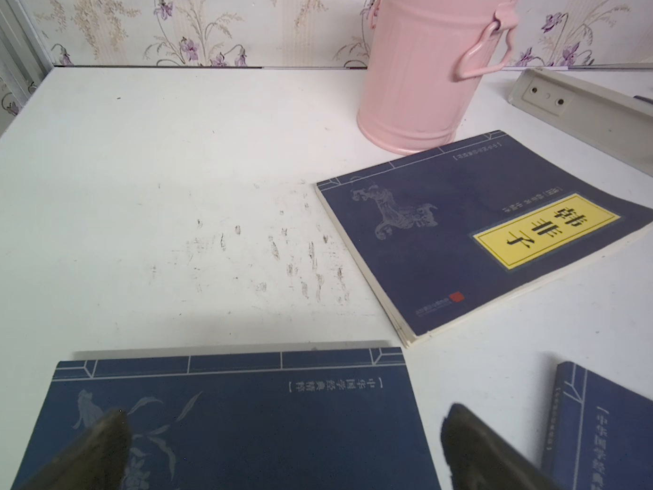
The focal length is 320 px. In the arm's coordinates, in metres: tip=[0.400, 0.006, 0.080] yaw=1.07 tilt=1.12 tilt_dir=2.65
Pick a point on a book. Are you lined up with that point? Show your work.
Book: at (256, 452)
Spot straight below the gripper: (291, 450)
Error right in the image ≈ -0.016 m
Error up in the image ≈ -0.001 m
Image right, in the arm's axes = (cos(yaw), sin(yaw)) = (cos(1.07), sin(1.07)) = (0.480, 0.877)
Image up, in the arm's axes = (-sin(yaw), cos(yaw)) = (-0.877, 0.480)
Move = error right · image right + error up · image up = -0.016 · (0.480, 0.877) + (-0.001) · (-0.877, 0.480) = (-0.007, -0.015) m
New position = tip + move = (0.400, 0.006) + (-0.007, -0.015) = (0.393, -0.009) m
Distance to move = √((-0.007)² + (-0.015)²) = 0.017 m
Lined up (within 0.02 m)? 0.017 < 0.02, so yes
